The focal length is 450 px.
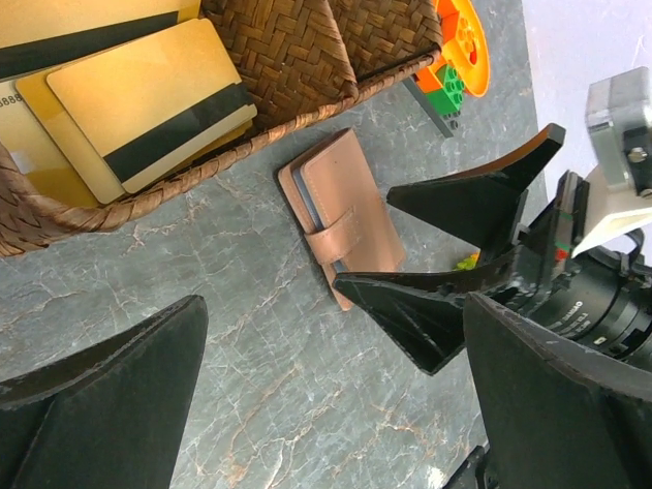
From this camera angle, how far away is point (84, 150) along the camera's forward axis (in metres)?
0.181

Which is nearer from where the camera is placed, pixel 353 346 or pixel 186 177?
pixel 186 177

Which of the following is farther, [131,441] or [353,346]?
[353,346]

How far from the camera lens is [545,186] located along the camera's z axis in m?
0.689

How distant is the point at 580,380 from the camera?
0.247ft

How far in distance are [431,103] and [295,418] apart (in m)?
0.294

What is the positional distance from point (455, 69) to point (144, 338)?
0.377 m

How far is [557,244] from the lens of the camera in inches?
7.68

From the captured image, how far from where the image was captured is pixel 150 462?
0.106 m

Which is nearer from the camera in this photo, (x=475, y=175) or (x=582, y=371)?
(x=582, y=371)

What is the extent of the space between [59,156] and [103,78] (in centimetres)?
3.8

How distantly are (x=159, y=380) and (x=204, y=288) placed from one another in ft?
0.413

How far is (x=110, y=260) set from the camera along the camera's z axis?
0.201 m

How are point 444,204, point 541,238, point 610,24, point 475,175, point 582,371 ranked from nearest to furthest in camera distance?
point 582,371, point 541,238, point 475,175, point 444,204, point 610,24

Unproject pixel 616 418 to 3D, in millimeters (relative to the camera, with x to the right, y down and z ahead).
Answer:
(43, 26, 64)

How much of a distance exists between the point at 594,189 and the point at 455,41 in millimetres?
255

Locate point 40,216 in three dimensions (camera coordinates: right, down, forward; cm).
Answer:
(-7.2, -0.7, 11.4)

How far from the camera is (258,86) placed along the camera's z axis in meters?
0.248

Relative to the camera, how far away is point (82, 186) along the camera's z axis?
0.595 feet

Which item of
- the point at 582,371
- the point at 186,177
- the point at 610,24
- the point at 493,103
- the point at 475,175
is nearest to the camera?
the point at 582,371

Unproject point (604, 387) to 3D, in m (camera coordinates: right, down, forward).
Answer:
(0.045, 0.023, 0.070)

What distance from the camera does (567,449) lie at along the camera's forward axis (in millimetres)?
78

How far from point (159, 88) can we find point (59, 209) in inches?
4.33
